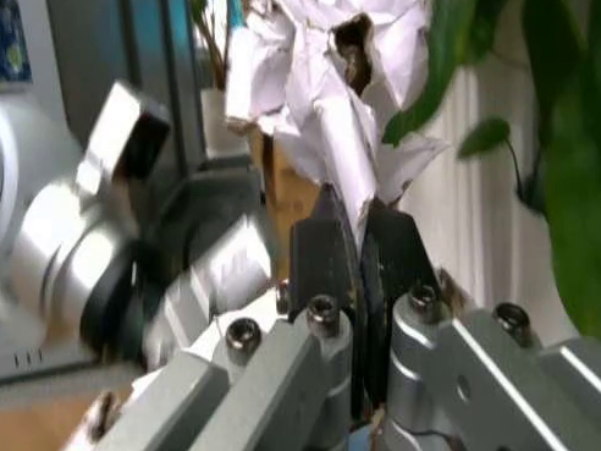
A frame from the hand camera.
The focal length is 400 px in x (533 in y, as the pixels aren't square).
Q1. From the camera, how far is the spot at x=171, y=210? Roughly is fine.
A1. 204 cm

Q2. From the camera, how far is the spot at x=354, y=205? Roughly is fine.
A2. 12 cm

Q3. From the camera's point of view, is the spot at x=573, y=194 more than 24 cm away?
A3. yes

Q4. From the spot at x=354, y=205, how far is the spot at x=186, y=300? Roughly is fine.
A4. 14 cm

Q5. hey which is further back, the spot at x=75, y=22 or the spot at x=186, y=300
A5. the spot at x=75, y=22

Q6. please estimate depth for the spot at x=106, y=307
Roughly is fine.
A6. 24 cm

